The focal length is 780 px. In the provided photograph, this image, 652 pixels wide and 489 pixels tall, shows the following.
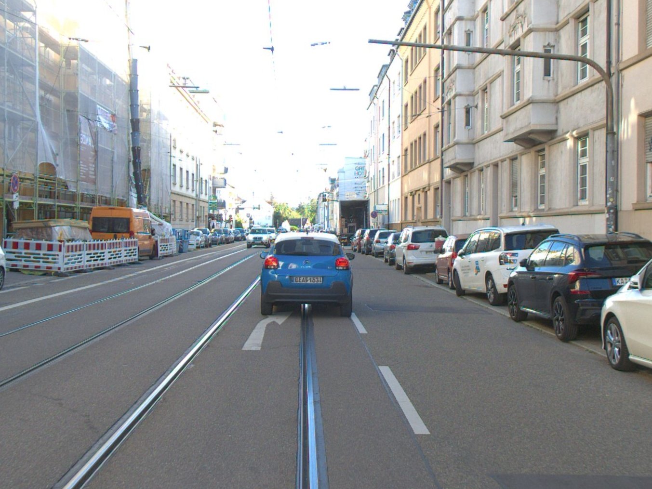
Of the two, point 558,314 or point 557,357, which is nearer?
point 557,357

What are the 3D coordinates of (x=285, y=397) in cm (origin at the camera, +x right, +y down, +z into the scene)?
(-38, 137, 733)

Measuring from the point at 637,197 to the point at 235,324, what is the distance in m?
10.5

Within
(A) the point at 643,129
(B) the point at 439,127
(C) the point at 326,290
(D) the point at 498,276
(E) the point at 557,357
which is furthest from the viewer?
(B) the point at 439,127

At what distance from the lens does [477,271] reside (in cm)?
1831

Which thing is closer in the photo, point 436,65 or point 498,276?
point 498,276

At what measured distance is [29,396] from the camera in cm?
727

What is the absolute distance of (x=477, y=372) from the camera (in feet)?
29.0

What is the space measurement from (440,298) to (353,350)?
926 cm

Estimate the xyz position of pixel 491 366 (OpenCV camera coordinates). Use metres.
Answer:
(1.97, 1.38, 9.29)

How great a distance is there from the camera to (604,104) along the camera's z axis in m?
20.3

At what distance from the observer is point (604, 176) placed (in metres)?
20.3

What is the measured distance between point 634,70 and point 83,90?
1022 inches

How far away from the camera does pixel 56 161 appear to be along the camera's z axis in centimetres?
3250

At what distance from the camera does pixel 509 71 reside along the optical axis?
26.4 m

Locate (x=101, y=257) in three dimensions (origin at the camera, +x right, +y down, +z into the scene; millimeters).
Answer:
(-8813, 478, 30619)

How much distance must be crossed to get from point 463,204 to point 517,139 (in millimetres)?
11874

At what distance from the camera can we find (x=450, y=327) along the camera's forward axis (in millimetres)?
13161

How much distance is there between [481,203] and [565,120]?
1177 cm

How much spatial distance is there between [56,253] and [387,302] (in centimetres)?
1399

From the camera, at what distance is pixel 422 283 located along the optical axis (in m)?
24.8

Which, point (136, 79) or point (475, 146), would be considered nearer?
point (475, 146)

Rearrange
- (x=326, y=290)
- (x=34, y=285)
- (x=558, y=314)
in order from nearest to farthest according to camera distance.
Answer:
(x=558, y=314)
(x=326, y=290)
(x=34, y=285)
